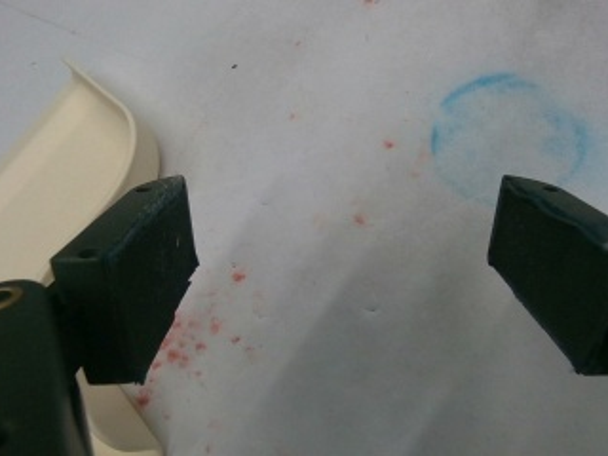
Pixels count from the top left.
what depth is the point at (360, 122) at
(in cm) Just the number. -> 15.0
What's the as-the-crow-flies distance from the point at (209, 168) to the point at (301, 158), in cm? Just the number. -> 3.9
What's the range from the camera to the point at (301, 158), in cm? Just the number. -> 15.4
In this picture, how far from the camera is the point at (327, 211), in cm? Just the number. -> 14.1
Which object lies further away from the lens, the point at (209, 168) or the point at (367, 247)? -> point at (209, 168)
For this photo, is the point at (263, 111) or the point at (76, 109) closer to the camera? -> point at (263, 111)
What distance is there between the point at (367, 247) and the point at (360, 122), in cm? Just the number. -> 4.9
